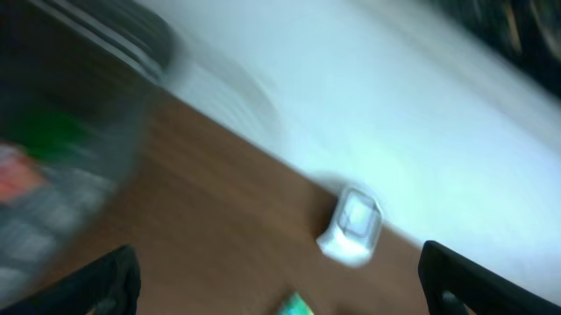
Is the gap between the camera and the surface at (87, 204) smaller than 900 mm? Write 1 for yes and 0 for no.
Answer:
1
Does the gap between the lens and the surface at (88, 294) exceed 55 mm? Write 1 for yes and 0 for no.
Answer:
1
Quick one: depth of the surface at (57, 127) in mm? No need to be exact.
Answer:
Approximately 376 mm
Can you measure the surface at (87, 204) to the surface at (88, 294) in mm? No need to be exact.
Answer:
Approximately 396 mm
